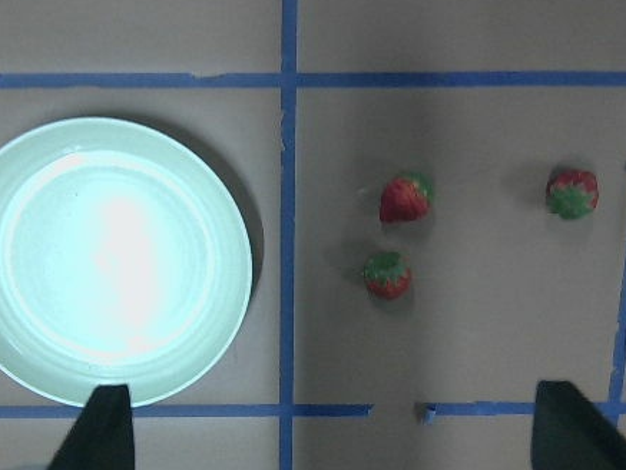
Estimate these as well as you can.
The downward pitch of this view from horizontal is 77°.
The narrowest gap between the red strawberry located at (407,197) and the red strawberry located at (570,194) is 7.3 cm.
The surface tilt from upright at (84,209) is 89°.
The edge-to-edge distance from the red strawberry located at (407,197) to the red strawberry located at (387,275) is 2.2 cm.
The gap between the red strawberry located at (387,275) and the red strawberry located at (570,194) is 9.8 cm.
